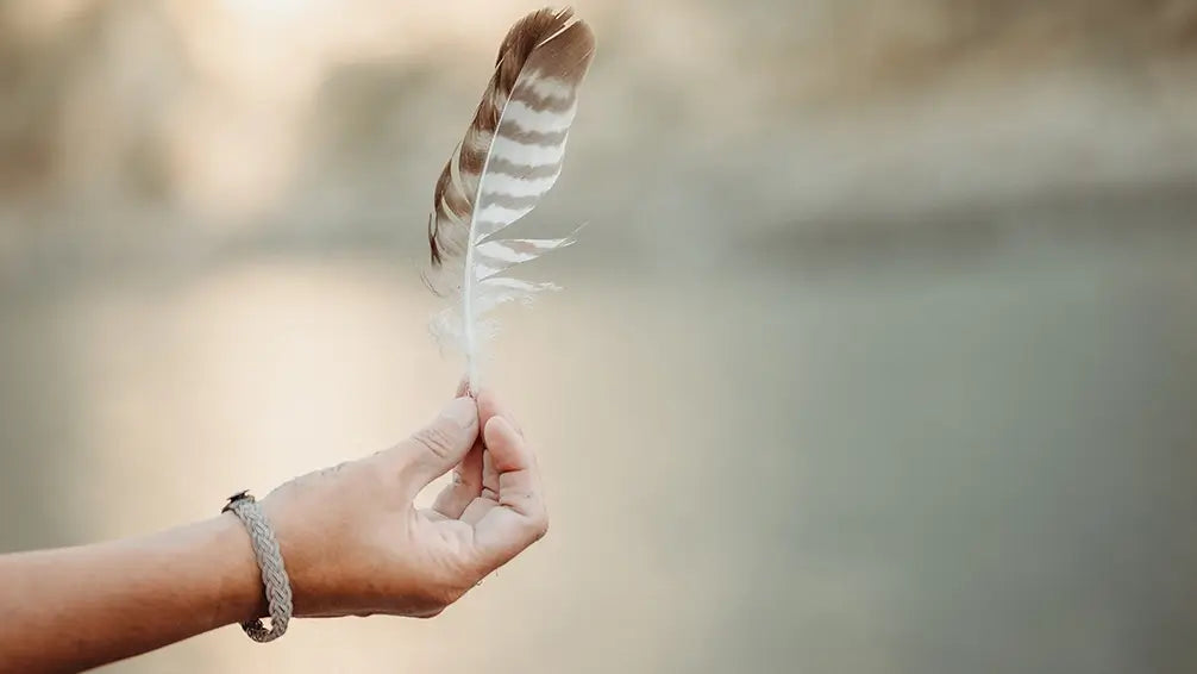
the braided bracelet at pixel 268,568 est. width	1 cm
the braided bracelet at pixel 268,568 maximum length	6 cm
the braided bracelet at pixel 268,568 camera depth	78 cm
